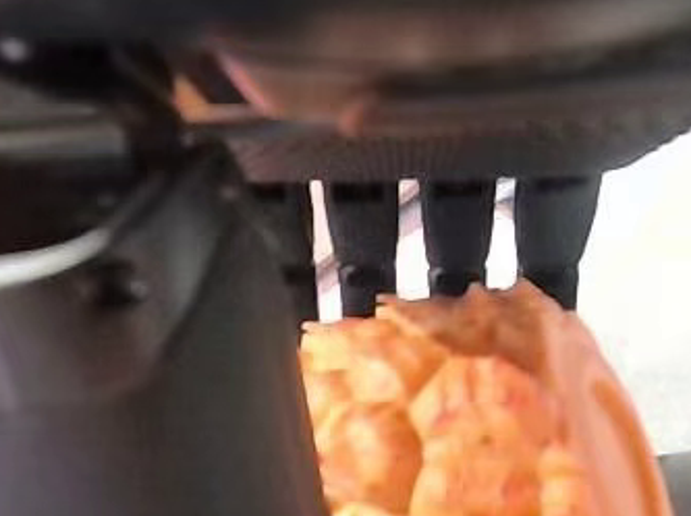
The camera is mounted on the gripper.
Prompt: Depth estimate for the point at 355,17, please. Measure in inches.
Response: 1.9

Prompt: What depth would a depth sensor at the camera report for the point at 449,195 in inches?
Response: 4.7

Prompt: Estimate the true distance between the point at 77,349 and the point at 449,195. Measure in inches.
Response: 3.4

